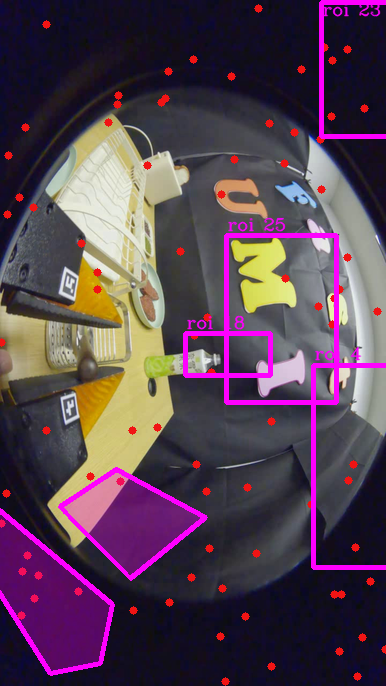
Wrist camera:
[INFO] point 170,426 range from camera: 74cm
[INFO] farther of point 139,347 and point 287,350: Point 287,350
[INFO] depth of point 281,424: 64cm
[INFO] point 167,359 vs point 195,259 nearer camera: Point 167,359
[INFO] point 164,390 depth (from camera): 53cm
